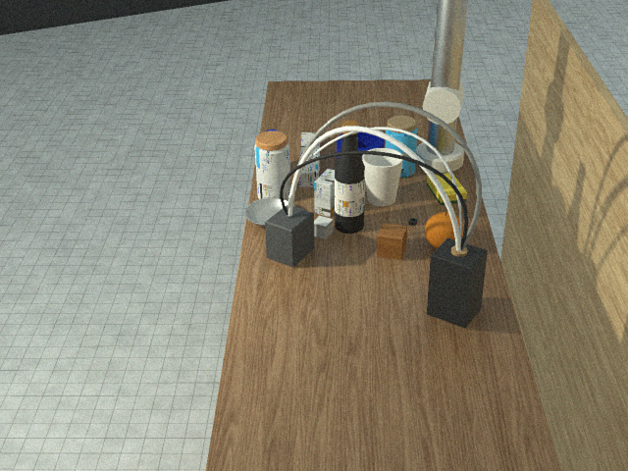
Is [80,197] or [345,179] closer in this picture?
[345,179]

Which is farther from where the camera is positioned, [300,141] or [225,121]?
[225,121]

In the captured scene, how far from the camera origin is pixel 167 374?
2.372 metres

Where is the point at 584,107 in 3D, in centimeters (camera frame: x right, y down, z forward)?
(57.0, -27.0, 179.7)

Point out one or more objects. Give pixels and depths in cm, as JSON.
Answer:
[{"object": "bottle", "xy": [349, 185], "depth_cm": 166.5}, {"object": "cup", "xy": [382, 177], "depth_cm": 176.2}]

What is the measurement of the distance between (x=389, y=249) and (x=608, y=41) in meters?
3.299

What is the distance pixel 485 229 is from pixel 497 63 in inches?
105.95

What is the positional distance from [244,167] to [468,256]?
6.700 feet

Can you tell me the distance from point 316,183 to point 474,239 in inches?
13.36

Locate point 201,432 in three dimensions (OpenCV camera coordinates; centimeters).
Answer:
(-28.9, 50.5, 218.7)

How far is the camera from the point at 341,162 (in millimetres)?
1650

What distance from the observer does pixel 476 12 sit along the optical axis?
4869 millimetres

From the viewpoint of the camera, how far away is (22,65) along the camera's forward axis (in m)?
4.323

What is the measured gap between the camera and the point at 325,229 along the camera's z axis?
1697mm

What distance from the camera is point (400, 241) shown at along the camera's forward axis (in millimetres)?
1620

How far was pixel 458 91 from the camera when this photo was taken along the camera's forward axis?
185.3cm

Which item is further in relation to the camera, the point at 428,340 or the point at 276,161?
the point at 276,161

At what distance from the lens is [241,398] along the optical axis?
1.335 m
